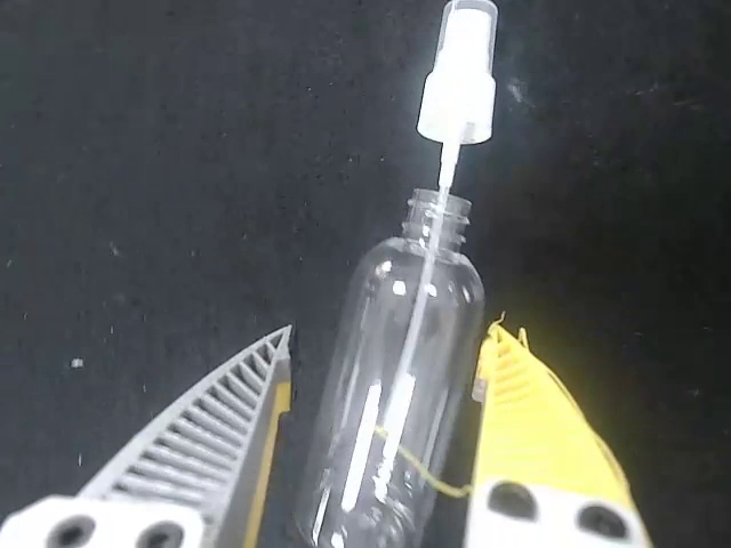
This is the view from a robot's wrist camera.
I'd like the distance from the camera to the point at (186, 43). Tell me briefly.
About 21.5 cm.

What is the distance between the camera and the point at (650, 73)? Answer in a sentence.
That's 16.2 cm.

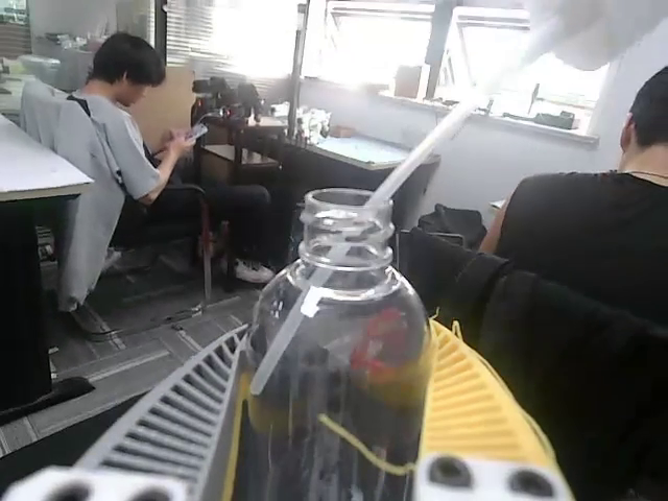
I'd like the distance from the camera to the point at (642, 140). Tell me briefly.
About 85.4 cm.

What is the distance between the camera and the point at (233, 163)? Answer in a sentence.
That's 278.0 cm.

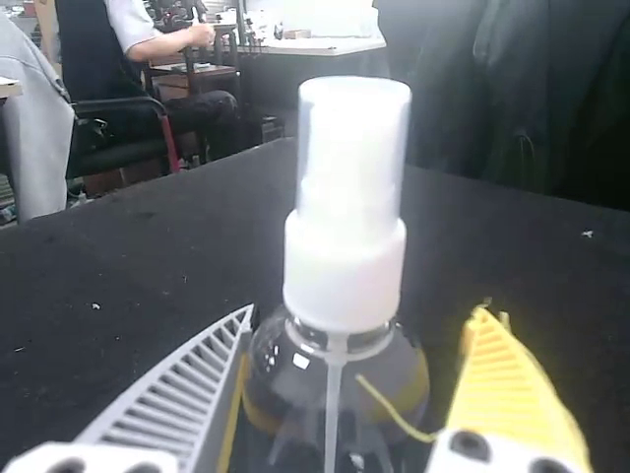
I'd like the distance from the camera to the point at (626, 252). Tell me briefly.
About 31.9 cm.

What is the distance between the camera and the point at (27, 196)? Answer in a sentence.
That's 158.7 cm.

